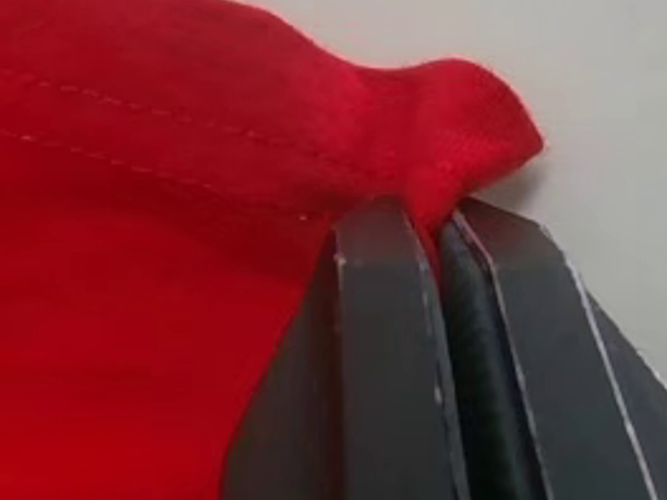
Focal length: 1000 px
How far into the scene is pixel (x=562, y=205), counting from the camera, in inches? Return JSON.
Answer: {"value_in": 4.2}
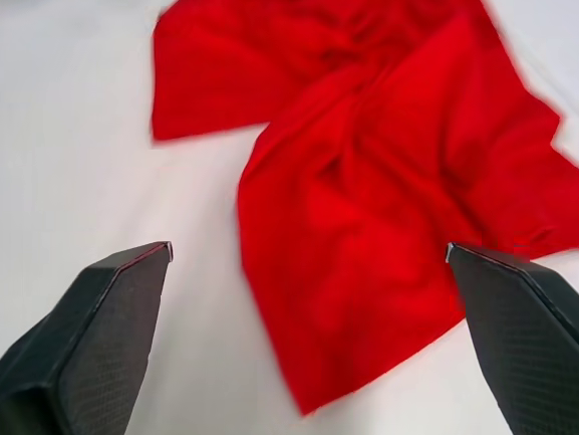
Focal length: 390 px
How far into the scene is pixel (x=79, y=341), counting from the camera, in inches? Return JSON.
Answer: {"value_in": 2.3}
